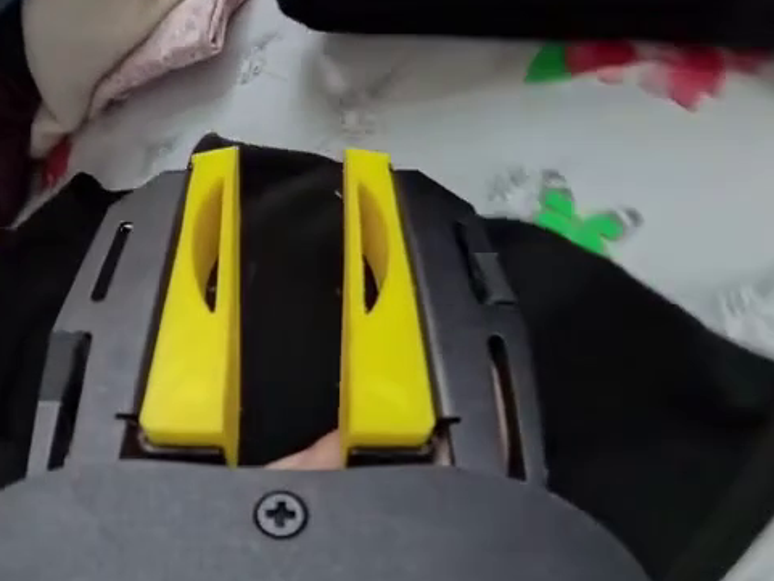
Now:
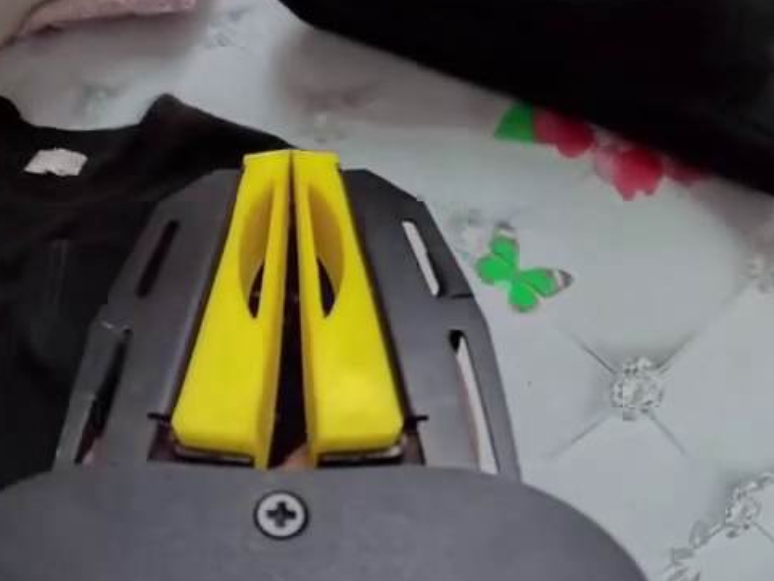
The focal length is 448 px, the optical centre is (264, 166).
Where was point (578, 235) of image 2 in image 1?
[641, 165]
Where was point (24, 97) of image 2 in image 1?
[102, 169]
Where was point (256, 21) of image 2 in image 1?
[281, 44]
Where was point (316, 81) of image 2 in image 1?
[340, 84]
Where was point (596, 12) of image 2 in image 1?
out of view
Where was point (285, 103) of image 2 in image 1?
[316, 114]
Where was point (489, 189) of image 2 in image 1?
[531, 141]
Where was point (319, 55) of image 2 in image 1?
[340, 58]
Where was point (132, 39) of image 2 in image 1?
[182, 92]
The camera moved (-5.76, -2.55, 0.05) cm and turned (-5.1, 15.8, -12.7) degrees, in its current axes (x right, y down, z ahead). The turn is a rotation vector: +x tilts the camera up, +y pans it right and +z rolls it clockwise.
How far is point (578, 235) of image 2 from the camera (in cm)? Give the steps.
Same point in image 1: (641, 165)
Lens distortion: too large to triangulate
Depth ~ 24.6 cm
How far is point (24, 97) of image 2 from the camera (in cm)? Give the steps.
Same point in image 1: (102, 169)
Lens distortion: too large to triangulate
Depth ~ 44.6 cm
